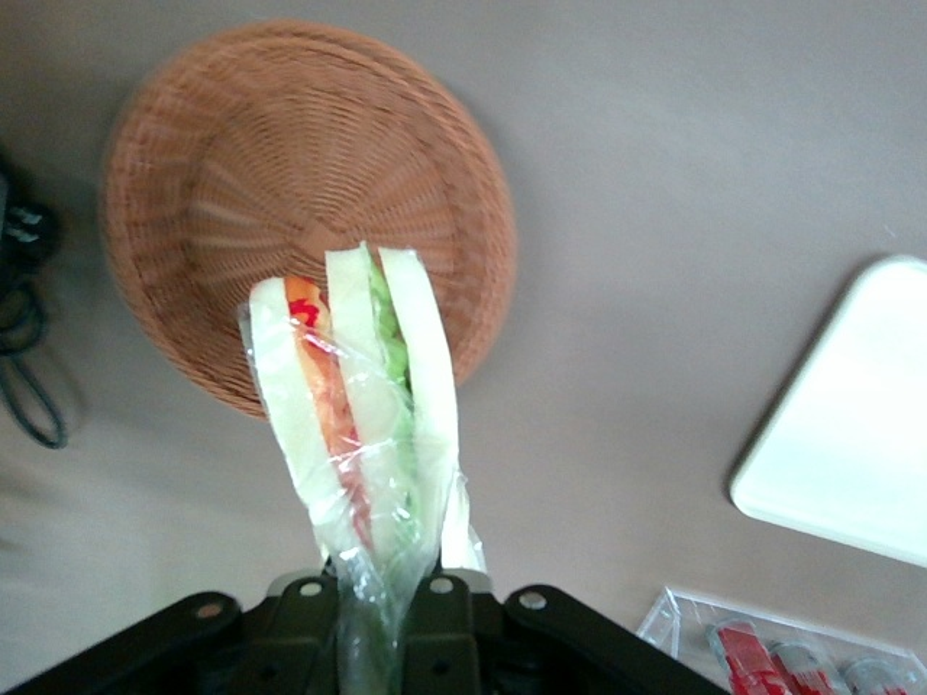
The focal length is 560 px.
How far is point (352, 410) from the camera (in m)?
0.129
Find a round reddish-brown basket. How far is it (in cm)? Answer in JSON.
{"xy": [291, 141], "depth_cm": 41.5}
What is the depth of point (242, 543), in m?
0.585
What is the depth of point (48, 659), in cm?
65.8
